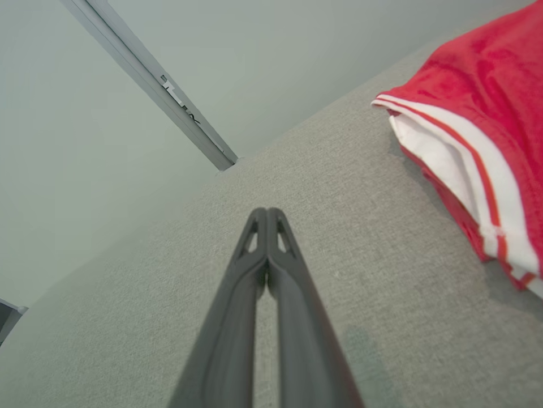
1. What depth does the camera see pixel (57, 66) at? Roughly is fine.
Estimated at 560 mm.
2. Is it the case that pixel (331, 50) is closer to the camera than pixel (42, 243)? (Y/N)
Y
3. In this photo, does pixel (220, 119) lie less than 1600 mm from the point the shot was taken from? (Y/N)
Y
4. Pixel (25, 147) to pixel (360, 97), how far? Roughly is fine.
Roughly 767 mm.
